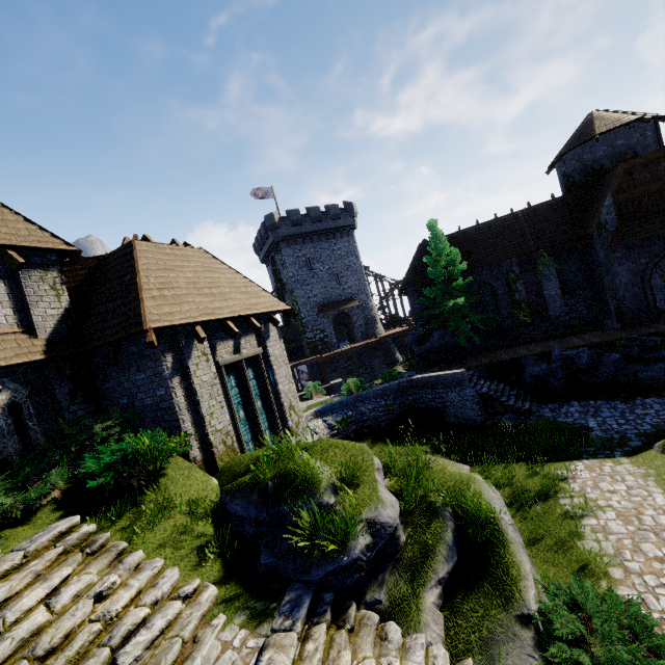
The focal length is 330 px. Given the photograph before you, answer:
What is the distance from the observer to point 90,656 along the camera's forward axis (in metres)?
4.41

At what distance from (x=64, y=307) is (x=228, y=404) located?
5428 mm

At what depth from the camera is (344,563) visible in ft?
17.9

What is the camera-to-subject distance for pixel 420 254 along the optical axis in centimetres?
2694

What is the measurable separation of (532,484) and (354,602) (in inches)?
312

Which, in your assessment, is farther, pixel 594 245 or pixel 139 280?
pixel 594 245

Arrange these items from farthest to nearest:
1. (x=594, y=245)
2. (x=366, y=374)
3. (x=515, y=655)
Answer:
(x=366, y=374), (x=594, y=245), (x=515, y=655)

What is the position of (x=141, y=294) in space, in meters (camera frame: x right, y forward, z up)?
(-5.08, 8.86, 1.01)

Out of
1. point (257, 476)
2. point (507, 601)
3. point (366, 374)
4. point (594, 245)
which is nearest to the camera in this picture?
point (507, 601)

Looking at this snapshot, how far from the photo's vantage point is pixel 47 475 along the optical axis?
6.91 metres

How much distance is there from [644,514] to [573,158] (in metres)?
23.5

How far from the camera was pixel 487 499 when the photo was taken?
6980mm

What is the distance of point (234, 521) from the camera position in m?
7.16

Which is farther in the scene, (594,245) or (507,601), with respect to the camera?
(594,245)

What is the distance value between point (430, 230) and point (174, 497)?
21477 millimetres

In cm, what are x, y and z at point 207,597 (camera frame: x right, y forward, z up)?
(-205, 546, -436)

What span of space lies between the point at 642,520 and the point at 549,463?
145 inches

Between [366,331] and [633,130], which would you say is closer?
[633,130]

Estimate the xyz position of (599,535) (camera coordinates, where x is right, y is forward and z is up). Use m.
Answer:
(6.30, 7.86, -4.80)

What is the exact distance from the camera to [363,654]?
481cm

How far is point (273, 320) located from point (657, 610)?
12.1 m

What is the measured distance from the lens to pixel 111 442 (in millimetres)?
7586

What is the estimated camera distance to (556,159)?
23.2 m
